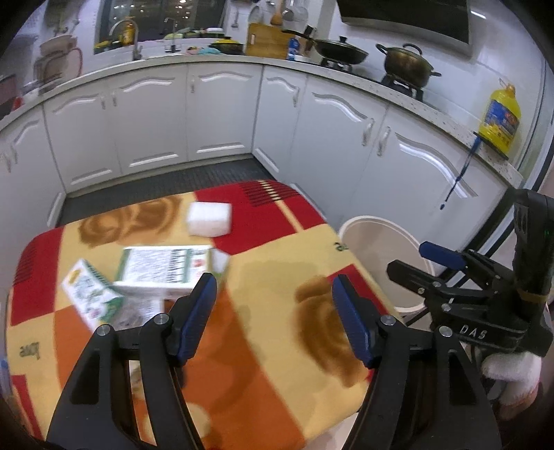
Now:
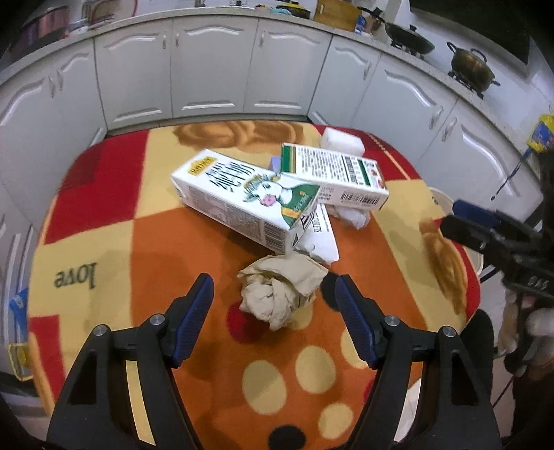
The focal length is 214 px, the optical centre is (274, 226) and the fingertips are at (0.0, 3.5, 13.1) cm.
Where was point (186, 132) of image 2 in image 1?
[86, 228]
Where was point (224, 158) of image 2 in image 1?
[86, 270]
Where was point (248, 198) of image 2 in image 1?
[87, 310]
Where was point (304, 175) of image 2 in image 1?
[128, 281]
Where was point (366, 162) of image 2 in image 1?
[197, 250]
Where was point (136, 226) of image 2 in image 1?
[55, 317]
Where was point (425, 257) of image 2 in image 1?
[296, 330]
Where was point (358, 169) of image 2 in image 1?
[180, 263]
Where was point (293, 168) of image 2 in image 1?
[123, 275]
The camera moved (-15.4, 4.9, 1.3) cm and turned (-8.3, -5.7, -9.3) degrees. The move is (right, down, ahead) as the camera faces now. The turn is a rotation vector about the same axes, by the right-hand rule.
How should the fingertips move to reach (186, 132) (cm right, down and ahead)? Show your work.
Same point in image 1: (86, 228)
Lens distortion: too large to triangulate
Depth ≈ 26.1 cm
Right of the camera ≈ -12.3 cm
Down from the camera ≈ -13.2 cm
Offset = (right, down, depth) − fingertips = (-12.3, -13.2, 26.1) − (0.0, 3.5, 13.1) = (-12.3, -16.7, 13.0) cm
Would closing now pinch that exact spot? no
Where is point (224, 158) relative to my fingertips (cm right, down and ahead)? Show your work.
Same point in image 1: (86, 270)
Lens distortion: too large to triangulate
Depth ≈ 17.3 cm
Right of the camera ≈ -4.3 cm
Down from the camera ≈ -5.8 cm
Offset = (right, down, depth) − fingertips = (-4.3, -5.8, 17.3) − (0.0, 3.5, 13.1) = (-4.3, -9.3, 4.2) cm
Would closing now pinch that exact spot? no
